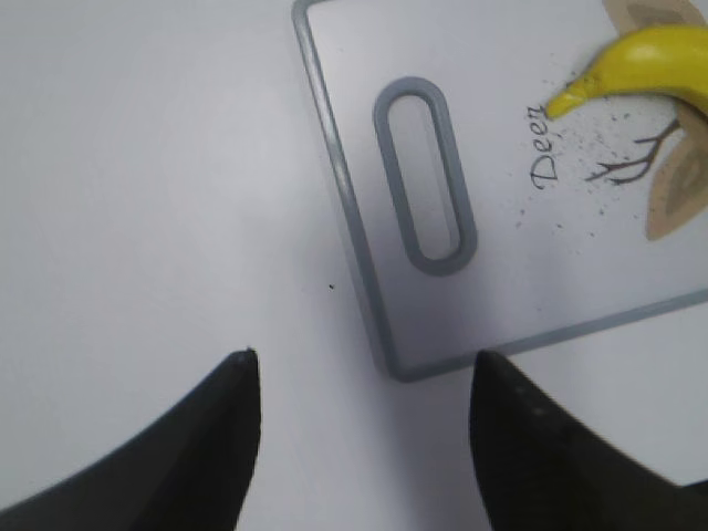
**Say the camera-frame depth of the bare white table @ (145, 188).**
Somewhere near 29.5 cm.

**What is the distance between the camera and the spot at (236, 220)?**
The depth is 30.0 cm.

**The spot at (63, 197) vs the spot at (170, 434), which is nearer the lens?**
It looks like the spot at (170, 434) is nearer.

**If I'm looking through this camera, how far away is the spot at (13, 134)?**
Looks like 28.8 cm.

